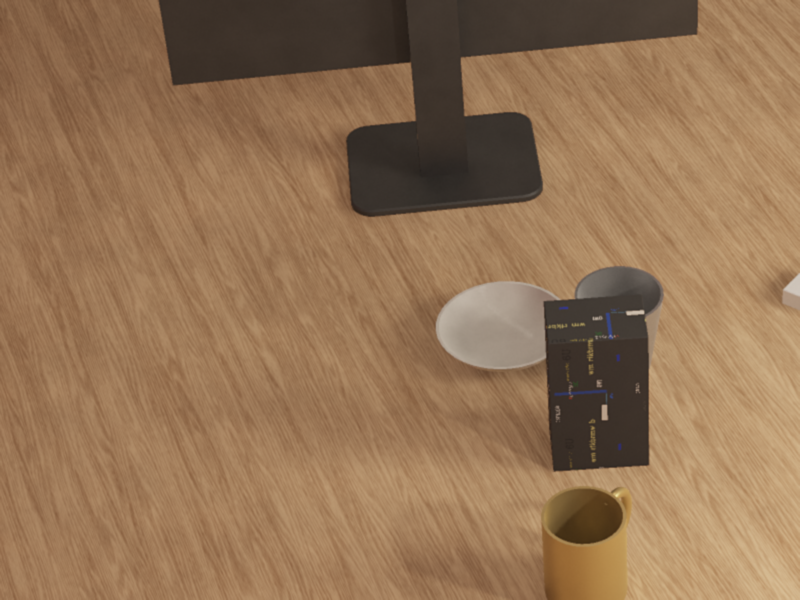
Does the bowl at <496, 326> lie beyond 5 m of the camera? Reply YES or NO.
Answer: NO.
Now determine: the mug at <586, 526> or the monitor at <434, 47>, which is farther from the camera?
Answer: The monitor.
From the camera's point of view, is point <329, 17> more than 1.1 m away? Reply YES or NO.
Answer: YES.
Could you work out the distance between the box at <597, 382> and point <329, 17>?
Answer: 0.58 m.
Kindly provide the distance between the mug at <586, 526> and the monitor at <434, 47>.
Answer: 0.64 m.
